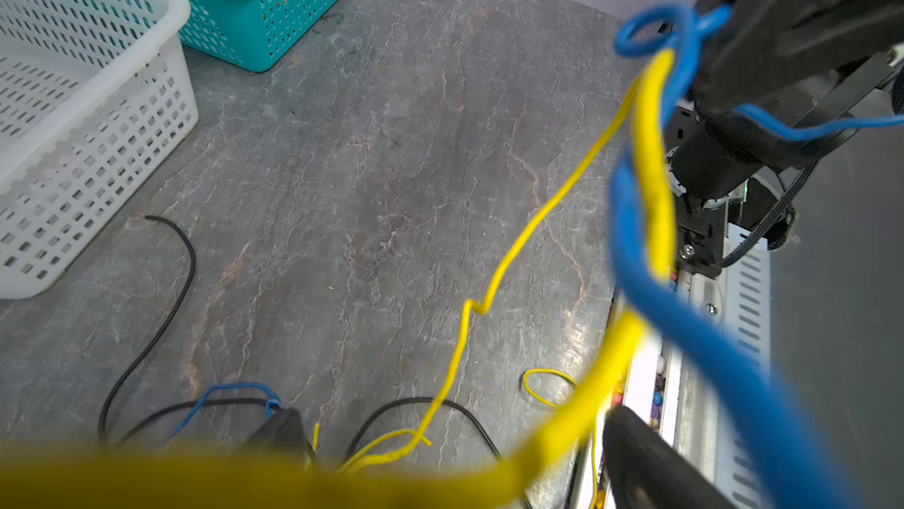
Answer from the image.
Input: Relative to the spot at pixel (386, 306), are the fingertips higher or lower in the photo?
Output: Lower.
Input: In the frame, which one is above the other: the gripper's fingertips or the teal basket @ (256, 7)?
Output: The teal basket @ (256, 7).
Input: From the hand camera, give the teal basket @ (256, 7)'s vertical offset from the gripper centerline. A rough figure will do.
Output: 12 centimetres up.
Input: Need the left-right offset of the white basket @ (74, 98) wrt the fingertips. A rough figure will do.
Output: 23 centimetres to the left.
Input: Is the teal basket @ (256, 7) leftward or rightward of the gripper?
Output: Left.
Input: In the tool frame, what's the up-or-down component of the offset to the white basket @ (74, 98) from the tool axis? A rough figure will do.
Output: 6 centimetres up.
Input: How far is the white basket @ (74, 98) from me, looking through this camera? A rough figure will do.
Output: About 21 centimetres.
